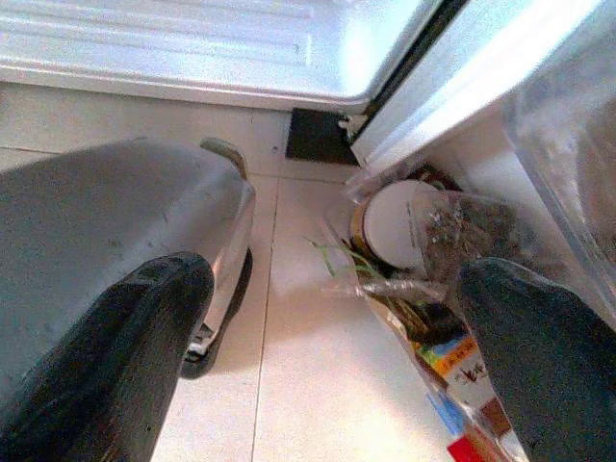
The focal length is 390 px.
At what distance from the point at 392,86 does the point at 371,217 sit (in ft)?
0.418

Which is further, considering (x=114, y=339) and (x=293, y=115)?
(x=293, y=115)

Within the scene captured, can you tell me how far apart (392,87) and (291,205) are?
9.73 inches

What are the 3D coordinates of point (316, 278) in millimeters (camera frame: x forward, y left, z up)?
(556, -11, -74)

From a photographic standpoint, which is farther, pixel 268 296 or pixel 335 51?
pixel 268 296

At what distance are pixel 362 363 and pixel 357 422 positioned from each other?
8.4 centimetres

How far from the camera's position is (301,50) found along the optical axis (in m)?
0.447

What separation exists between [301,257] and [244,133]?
193 millimetres

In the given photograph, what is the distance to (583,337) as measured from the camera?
0.213 feet

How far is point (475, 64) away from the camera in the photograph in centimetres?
21.3

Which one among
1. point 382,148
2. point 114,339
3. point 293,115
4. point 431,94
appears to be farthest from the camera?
point 293,115

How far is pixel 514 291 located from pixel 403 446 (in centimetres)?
57.0

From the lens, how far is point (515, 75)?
0.176m

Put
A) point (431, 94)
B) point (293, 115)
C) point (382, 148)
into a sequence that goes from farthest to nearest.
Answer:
point (293, 115) > point (382, 148) > point (431, 94)

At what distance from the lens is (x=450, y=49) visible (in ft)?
0.791

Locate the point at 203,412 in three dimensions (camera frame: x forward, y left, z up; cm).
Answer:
(54.8, 14.7, -26.2)

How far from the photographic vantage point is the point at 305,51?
1.466 ft

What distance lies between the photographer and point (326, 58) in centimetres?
44.5

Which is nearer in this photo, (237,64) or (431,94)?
(431,94)

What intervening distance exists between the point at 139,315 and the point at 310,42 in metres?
0.442

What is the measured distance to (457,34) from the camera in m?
0.229

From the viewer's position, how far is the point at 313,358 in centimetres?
55.4

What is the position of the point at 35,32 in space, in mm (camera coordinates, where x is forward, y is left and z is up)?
(440, 308, 219)
